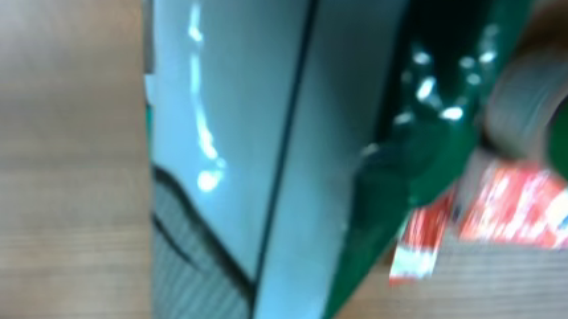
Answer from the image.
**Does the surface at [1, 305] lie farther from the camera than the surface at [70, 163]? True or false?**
true

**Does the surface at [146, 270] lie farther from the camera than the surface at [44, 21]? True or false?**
true

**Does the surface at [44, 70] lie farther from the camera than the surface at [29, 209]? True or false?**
false

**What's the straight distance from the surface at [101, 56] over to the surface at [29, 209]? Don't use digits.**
one hundred twenty-one millimetres

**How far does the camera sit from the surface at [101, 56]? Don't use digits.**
two hundred thirty-seven millimetres

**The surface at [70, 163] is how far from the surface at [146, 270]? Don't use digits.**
ninety-four millimetres

